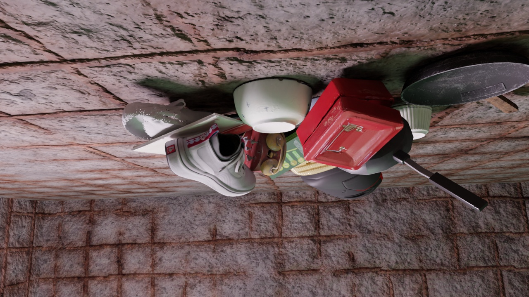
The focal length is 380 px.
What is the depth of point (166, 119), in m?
0.730
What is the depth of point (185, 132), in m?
0.776
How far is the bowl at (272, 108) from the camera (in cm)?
72.7
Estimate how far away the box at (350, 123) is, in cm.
69.6
